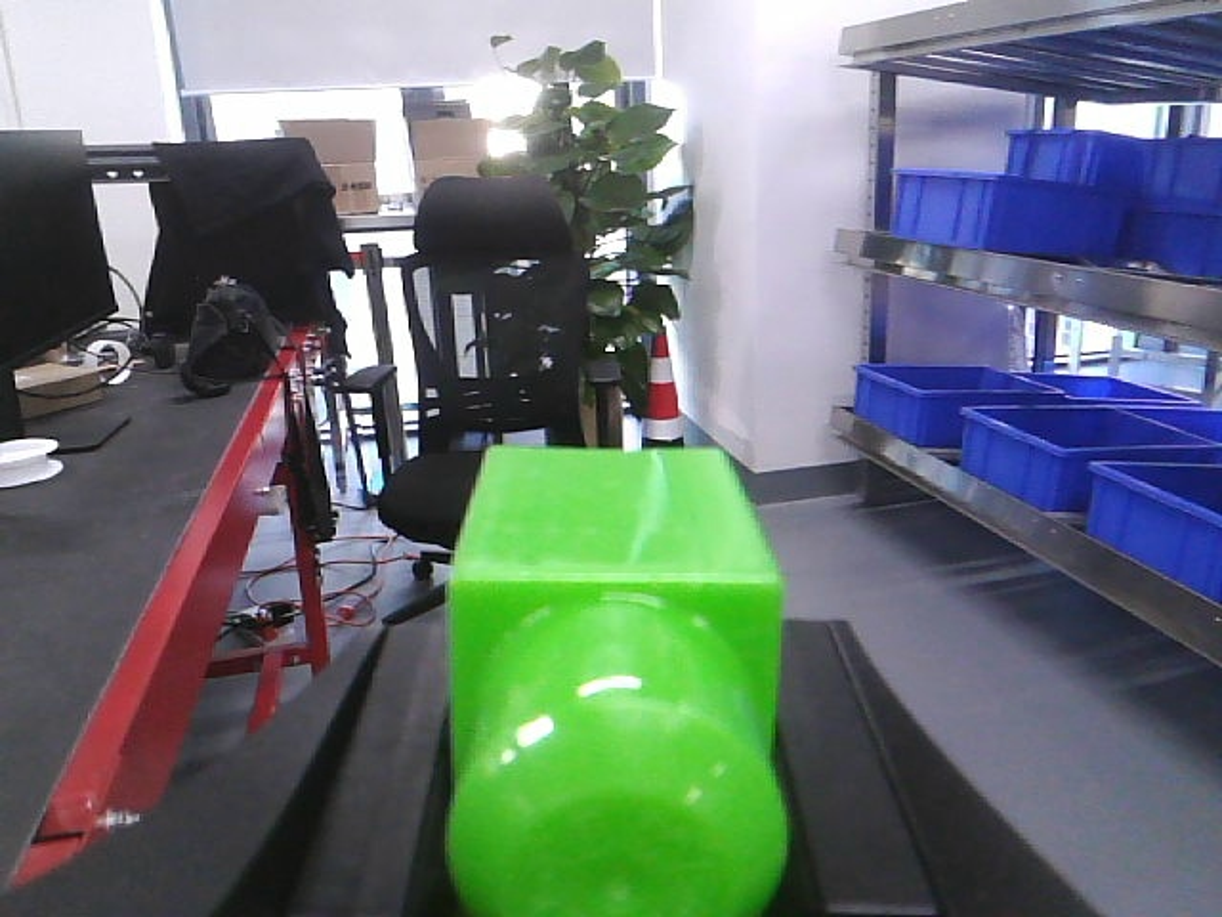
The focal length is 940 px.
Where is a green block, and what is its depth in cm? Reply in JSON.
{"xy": [611, 554], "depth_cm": 8.9}
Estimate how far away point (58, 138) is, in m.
1.451
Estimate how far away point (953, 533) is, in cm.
263.4
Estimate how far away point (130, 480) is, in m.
1.266
